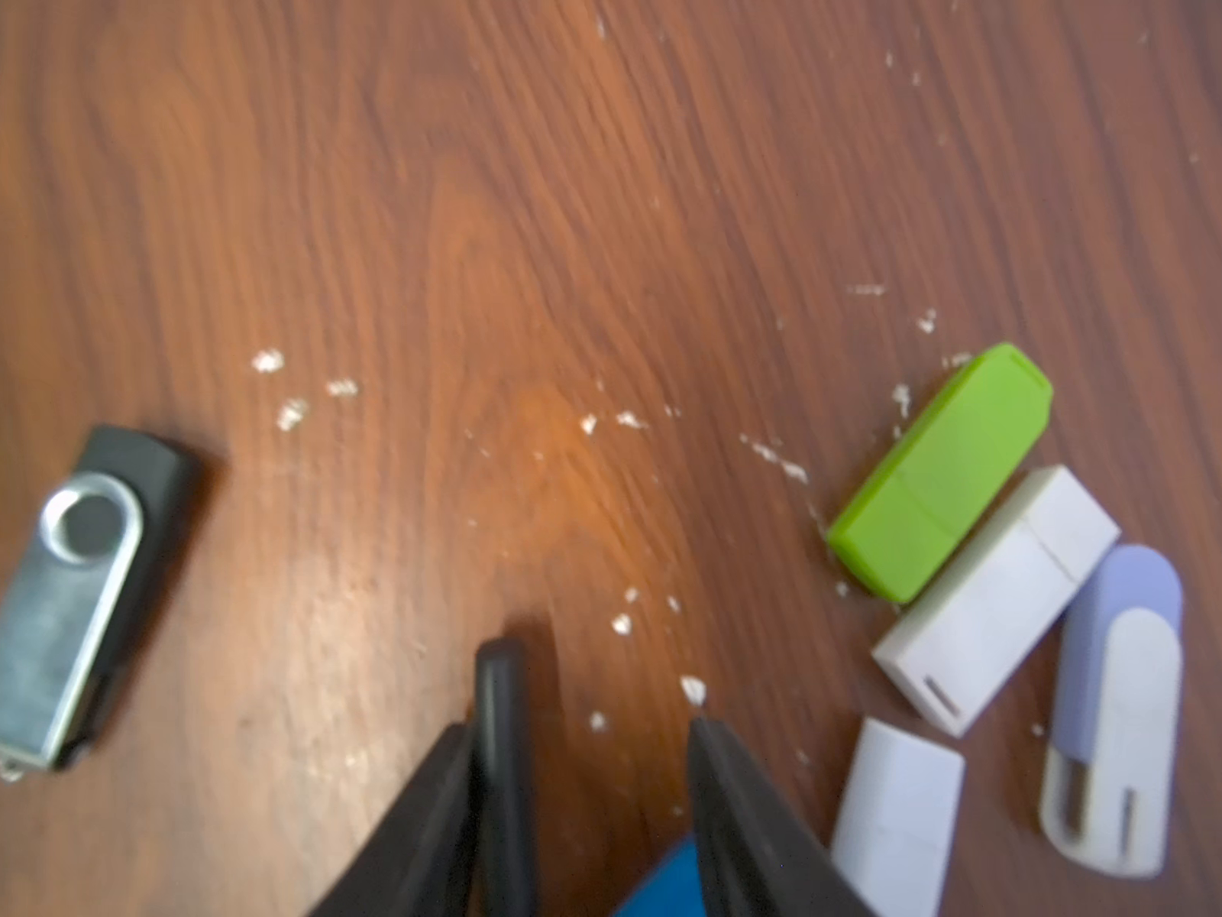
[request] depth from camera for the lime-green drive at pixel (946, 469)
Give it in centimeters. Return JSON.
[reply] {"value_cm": 10.5}
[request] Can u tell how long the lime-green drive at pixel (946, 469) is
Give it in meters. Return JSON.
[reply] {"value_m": 0.059}
